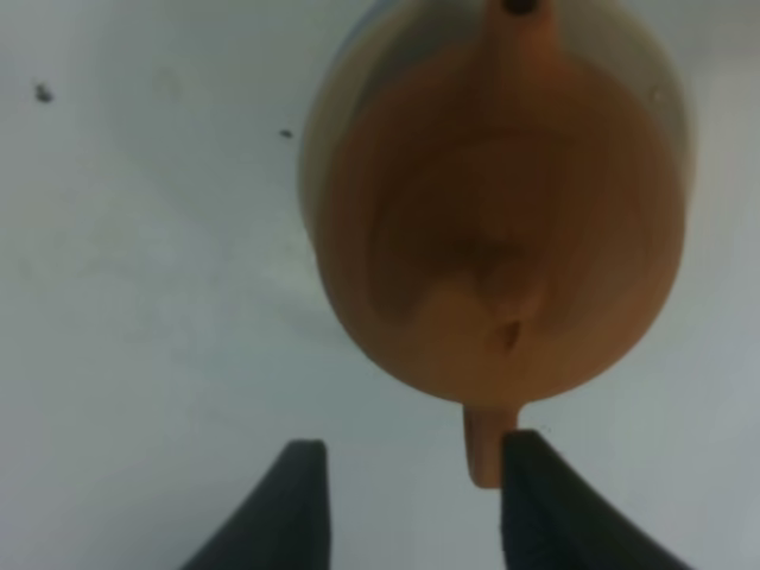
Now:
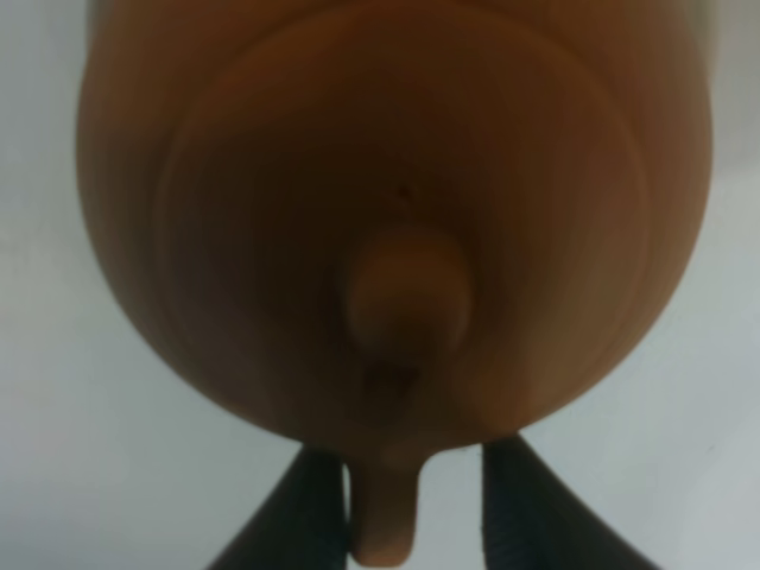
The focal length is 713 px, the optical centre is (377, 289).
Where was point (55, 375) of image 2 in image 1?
[249, 397]
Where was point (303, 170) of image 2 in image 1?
[455, 223]
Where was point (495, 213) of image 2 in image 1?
[565, 240]
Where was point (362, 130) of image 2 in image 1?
[488, 199]
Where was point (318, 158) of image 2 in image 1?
[464, 216]
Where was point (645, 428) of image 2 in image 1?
[693, 420]
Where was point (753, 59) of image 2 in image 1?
[732, 144]
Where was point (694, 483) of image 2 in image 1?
[739, 467]
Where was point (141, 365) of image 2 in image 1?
[311, 386]
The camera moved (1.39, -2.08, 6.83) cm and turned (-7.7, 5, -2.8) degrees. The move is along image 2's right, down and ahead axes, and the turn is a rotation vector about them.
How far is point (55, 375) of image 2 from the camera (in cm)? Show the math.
In image 1: (249, 397)
Lens distortion: small
With the camera's turn undone = (249, 397) rotated by (7.7, -5, 2.8) degrees = (182, 294)
Disparity in x = 182 - 55 = 127 px
Pixels from centre = 182 - 377 = -195 px
Depth = (focal length · move right - pixels from centre · move ahead) / disparity = (713 · 1.39 - (-195) · 6.83) / 127 = (991.07 - (-1331.85)) / 127 = 2322.92 / 127 = 18.3 cm
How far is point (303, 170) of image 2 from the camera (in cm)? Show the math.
In image 1: (455, 223)
Lens distortion: small
With the camera's turn undone = (455, 223) rotated by (7.7, -5, 2.8) degrees = (399, 128)
Disparity in x = 399 - 303 = 96 px
Pixels from centre = 399 - 377 = 22 px
Depth = (focal length · move right - pixels from centre · move ahead) / disparity = (713 · 1.39 - 22 · 6.83) / 96 = (991.07 - 150.26) / 96 = 840.81 / 96 = 8.8 cm
